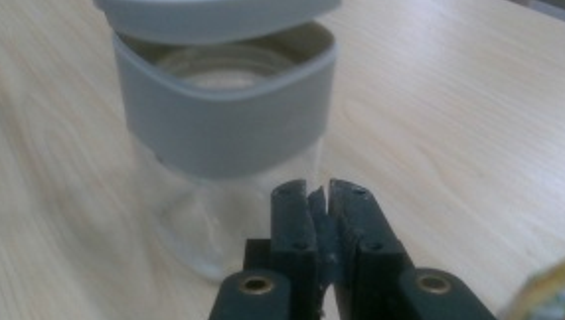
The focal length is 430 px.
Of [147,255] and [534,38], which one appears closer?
[147,255]

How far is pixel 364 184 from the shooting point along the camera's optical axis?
0.260 m

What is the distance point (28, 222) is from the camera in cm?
22.0

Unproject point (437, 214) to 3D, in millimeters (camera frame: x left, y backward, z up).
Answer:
(-89, -245, -31)

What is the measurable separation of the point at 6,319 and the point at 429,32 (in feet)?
1.403

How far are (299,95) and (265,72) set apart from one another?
4.9 cm

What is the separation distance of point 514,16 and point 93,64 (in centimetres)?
45.1

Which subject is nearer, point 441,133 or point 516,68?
point 441,133

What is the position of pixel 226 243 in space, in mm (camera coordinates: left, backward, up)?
(26, -194, -38)

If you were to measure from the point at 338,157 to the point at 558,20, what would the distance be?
0.385 metres

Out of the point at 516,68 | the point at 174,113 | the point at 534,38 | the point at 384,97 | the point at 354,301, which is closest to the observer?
the point at 354,301

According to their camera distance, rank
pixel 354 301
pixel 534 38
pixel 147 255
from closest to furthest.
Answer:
pixel 354 301 → pixel 147 255 → pixel 534 38

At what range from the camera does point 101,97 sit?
0.314m

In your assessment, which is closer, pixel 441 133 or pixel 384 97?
pixel 441 133

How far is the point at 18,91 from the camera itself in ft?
1.024

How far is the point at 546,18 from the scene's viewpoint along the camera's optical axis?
499 mm

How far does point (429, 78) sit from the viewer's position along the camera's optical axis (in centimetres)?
37.0

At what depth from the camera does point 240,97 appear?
0.444 feet

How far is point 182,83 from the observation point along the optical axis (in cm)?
13.5

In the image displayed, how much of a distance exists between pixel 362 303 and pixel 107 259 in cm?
16.6

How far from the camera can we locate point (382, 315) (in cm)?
7.4

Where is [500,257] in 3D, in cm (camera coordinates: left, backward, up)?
(-11.5, -22.4, -5.2)

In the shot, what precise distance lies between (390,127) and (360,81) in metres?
0.063
